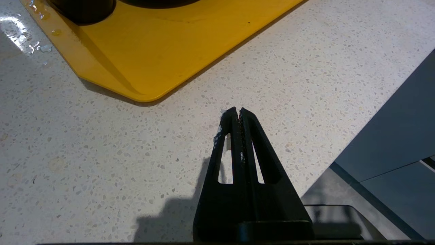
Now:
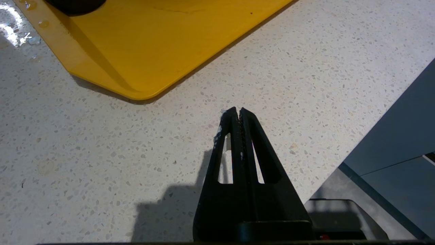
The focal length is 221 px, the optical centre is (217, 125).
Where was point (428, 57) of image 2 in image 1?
[414, 63]
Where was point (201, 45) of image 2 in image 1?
[202, 51]
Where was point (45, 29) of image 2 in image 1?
[57, 37]
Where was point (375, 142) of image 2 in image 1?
[373, 148]
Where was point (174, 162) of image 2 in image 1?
[177, 159]
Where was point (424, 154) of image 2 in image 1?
[421, 159]
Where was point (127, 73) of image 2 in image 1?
[133, 77]
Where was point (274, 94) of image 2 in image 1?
[271, 97]
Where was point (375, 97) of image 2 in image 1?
[366, 99]
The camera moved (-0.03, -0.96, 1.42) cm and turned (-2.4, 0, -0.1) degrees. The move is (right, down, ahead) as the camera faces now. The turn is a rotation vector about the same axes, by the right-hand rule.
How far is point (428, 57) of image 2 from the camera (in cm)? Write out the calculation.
Same point in image 1: (414, 63)
Lens distortion: small
Corrected for the turn = (414, 63) rotated by (2.4, 0, 0.1) degrees = (417, 53)
Disparity in x = 417 - 428 = -11 px
Pixels from centre = 417 - 217 = 200 px
Depth = (focal length * move right - pixels from centre * move ahead) / disparity = (221 * (-0.03) - 200 * 1.42) / (-11) = (-6.63 - 284) / (-11) = -290.63 / (-11) = 26.4 cm
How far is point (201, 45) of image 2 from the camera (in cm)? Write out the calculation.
Same point in image 1: (202, 51)
Lens distortion: small
Corrected for the turn = (202, 51) rotated by (2.4, 0, 0.1) degrees = (202, 41)
Disparity in y = 41 - 45 = -4 px, too small to triangulate
Estimated depth ≈ 26.6 cm
